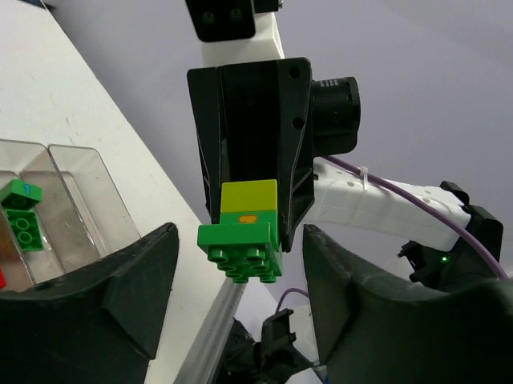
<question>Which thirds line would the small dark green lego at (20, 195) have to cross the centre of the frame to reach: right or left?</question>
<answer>Right.</answer>
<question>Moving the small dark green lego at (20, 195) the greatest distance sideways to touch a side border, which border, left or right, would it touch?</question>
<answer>Right.</answer>
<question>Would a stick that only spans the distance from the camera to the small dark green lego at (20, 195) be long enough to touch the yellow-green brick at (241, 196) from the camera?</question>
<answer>Yes.</answer>
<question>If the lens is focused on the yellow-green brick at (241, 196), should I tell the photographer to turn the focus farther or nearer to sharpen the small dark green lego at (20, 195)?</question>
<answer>Farther.</answer>
